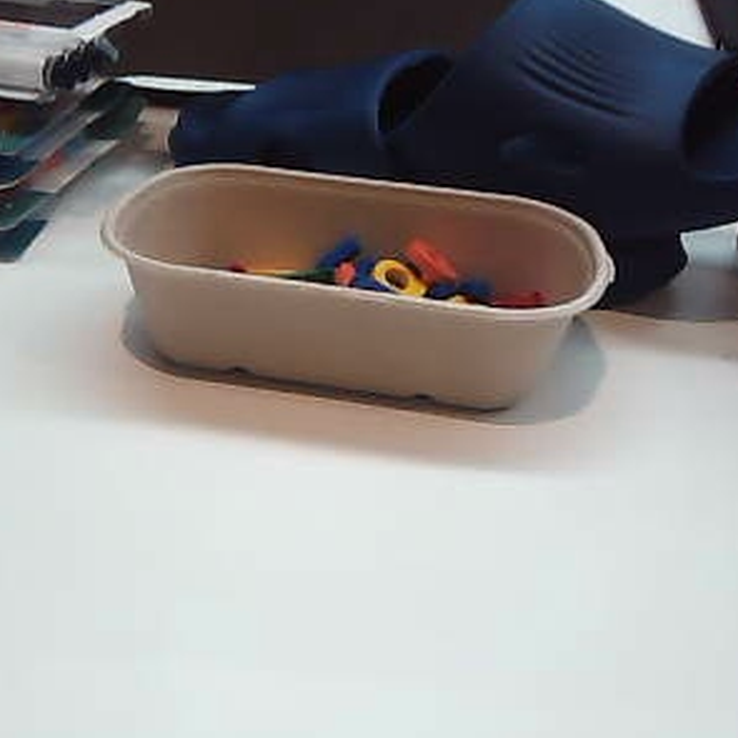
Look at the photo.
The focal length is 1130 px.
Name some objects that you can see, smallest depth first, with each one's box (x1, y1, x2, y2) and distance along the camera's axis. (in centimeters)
small colorful plastic piece: [370, 260, 425, 298]; 46.7 cm
small colorful plastic piece: [403, 238, 458, 285]; 46.9 cm
beige plastic container: [103, 165, 613, 408]; 47.5 cm

